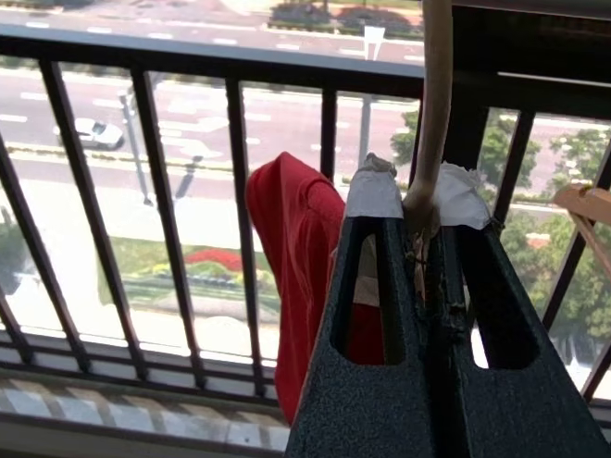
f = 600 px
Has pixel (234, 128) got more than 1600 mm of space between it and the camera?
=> No
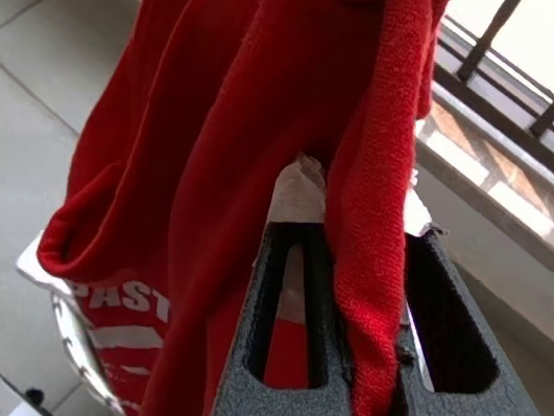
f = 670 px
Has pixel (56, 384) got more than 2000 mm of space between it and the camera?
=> No
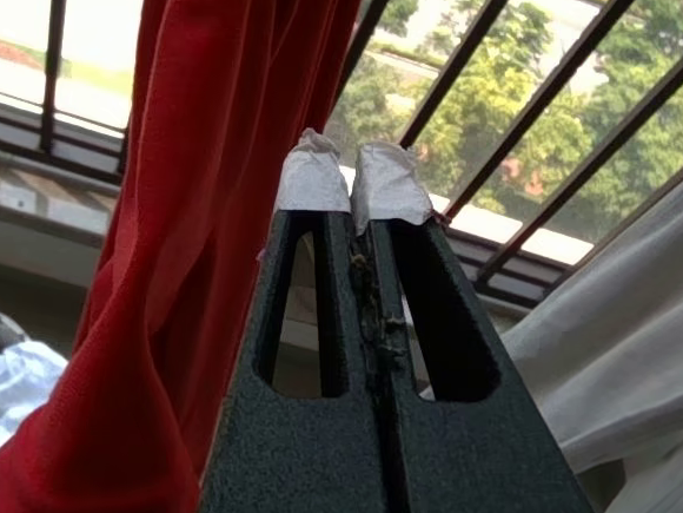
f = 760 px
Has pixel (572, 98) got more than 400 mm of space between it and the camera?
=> Yes
